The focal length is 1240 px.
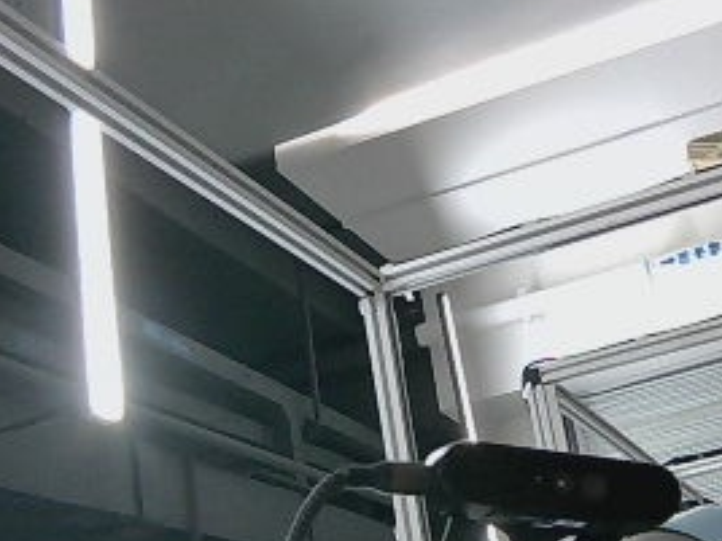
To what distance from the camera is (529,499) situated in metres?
0.42

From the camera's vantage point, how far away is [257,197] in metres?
1.30

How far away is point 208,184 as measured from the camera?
123.2 cm

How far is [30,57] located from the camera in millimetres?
1006

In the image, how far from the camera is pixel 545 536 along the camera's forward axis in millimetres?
437

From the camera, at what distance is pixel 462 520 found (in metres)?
0.43

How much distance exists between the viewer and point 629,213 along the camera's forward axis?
1.49 m

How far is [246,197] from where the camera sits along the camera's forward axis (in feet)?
4.18
